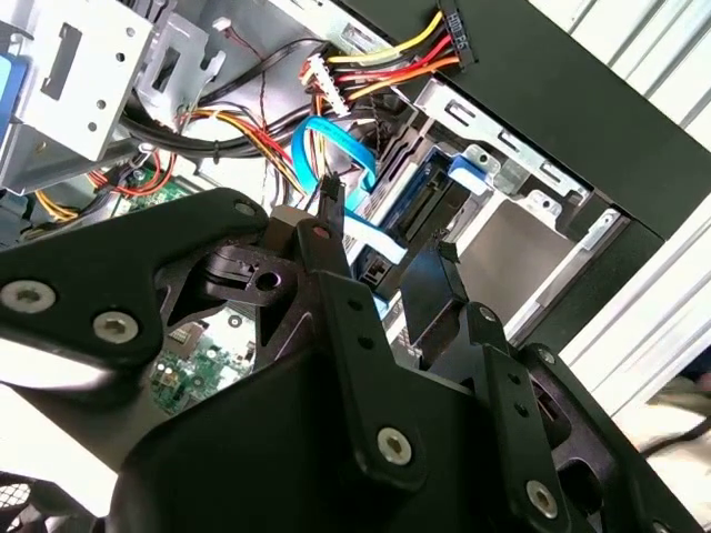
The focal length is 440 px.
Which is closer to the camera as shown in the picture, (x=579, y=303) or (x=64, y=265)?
(x=64, y=265)

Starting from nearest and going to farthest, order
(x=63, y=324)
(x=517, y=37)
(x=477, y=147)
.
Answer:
(x=63, y=324) < (x=517, y=37) < (x=477, y=147)

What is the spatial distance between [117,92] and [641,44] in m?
0.35

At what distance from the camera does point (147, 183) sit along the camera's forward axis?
31.7cm

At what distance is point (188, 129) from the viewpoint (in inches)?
12.86

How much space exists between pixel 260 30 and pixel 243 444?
313 mm

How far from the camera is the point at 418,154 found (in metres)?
0.21

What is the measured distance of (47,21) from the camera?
0.532 ft

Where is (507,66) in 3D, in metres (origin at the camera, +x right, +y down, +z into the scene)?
(0.056, -0.073, 0.160)

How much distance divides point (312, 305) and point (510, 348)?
0.06 meters

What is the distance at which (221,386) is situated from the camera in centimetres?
40.5

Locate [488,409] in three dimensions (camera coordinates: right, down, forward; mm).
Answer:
(26, 28, 84)

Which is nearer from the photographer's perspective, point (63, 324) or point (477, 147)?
point (63, 324)

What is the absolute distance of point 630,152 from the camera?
0.17 meters

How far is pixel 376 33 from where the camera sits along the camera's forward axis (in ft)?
0.52

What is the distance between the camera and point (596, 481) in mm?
92

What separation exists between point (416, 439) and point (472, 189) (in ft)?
0.47

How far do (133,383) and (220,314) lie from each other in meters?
0.33

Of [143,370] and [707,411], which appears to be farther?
[707,411]

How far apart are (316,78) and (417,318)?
9.7 centimetres

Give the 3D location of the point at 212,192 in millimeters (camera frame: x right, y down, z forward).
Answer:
(-34, -17, 106)

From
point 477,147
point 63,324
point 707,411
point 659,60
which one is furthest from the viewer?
point 707,411

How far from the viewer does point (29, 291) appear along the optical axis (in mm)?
62
